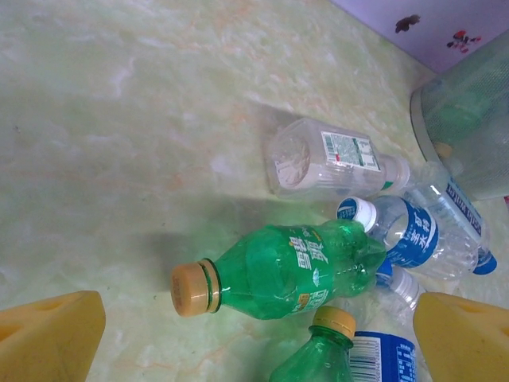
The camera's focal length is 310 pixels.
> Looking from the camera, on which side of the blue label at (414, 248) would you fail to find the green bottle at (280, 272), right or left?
right
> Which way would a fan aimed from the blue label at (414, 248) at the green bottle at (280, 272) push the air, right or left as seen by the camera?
left
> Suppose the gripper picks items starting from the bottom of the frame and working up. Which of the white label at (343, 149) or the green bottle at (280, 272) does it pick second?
the white label
